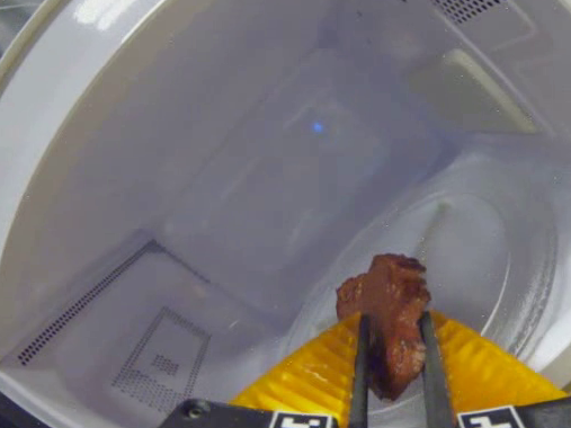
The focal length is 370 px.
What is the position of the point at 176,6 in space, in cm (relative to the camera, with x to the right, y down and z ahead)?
(-3.3, -5.8, 7.7)

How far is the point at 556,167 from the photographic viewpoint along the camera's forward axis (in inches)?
6.04

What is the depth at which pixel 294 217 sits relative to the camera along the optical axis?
1.043 feet

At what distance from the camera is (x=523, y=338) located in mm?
120

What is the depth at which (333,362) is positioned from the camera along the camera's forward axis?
0.354 ft

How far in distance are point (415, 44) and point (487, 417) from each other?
186mm

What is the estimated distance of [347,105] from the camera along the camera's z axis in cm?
28.7

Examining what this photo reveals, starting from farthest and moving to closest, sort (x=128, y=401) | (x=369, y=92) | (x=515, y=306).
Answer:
(x=369, y=92) → (x=128, y=401) → (x=515, y=306)

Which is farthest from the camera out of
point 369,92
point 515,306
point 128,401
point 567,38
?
point 369,92

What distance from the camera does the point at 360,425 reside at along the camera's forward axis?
74mm

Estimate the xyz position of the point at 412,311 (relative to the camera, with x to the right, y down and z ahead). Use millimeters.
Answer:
(45, 43, 125)

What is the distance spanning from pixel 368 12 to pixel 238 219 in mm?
215

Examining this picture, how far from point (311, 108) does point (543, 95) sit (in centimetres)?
20.1

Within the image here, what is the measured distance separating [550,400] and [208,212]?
287mm

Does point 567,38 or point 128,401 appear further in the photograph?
point 128,401

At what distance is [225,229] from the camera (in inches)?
12.46

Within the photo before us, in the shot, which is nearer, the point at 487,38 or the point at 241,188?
the point at 487,38

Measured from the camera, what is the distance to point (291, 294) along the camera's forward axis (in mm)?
336

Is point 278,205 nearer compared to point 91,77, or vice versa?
point 91,77

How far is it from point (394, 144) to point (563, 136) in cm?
17.8

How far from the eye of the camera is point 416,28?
0.143 m

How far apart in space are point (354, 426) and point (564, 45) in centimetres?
14.3

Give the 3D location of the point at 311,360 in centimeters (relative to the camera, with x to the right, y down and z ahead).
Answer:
(0.6, 5.4, 10.9)
